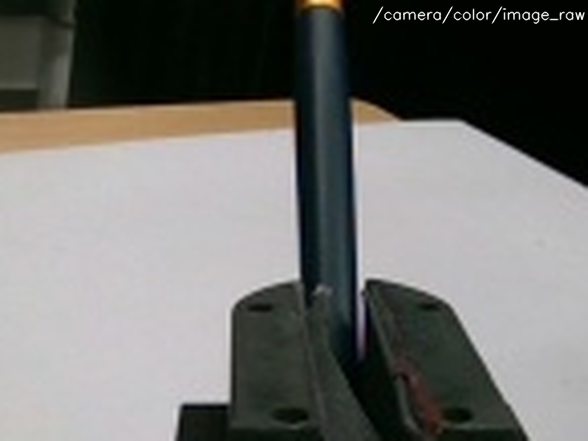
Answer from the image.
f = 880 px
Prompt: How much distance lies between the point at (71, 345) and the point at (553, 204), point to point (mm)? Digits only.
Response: 365

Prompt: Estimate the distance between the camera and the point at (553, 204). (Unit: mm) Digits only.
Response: 575

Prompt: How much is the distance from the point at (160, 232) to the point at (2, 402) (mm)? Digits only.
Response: 147

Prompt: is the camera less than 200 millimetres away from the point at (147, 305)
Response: No.

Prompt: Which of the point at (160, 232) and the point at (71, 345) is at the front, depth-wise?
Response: point at (71, 345)

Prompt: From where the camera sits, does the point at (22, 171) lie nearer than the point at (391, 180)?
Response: Yes.

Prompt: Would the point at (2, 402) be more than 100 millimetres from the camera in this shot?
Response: Yes.

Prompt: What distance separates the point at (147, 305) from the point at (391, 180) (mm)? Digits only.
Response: 234

